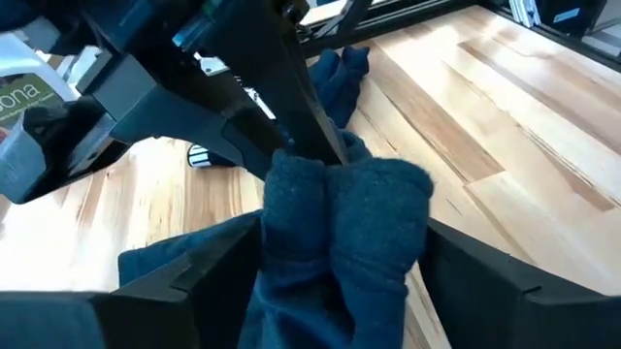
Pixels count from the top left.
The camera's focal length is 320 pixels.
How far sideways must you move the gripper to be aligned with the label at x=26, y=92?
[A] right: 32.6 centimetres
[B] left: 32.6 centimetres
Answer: [B]
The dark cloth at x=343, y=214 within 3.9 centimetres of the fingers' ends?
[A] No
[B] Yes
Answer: [B]
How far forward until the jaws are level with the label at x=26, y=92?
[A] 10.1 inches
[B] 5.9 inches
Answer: [A]
